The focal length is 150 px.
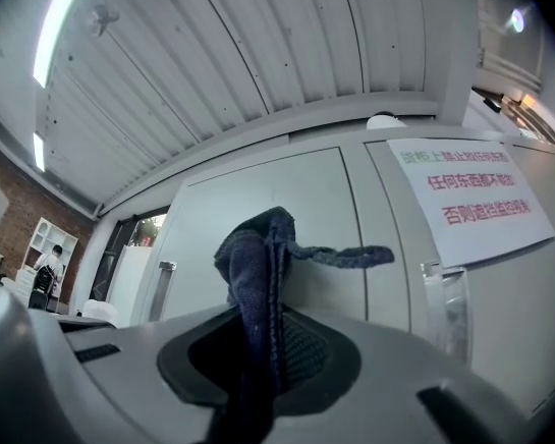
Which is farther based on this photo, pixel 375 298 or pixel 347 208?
pixel 347 208

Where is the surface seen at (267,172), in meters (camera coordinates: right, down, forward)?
(-0.013, -0.065, 0.198)

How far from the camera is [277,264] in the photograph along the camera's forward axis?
0.308 ft

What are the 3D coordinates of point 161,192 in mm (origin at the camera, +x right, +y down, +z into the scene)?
(-1404, -364, 1565)

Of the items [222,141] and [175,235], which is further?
[222,141]

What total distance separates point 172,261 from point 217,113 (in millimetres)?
1369

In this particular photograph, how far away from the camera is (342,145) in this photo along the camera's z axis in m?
0.180

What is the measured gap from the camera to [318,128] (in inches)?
39.53

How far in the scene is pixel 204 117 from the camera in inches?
42.82

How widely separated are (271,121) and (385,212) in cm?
114.7

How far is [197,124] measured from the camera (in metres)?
1.149

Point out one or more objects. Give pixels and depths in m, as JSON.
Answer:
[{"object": "dark blue fabric cloth", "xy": [256, 274], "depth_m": 0.086}]

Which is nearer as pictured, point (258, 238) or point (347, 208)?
point (258, 238)

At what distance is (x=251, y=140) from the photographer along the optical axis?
42.84 inches

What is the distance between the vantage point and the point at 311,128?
40.34 inches

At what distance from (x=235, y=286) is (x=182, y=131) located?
5.420 feet

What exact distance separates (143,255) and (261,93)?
7.351ft

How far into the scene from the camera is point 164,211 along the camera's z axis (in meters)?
1.804
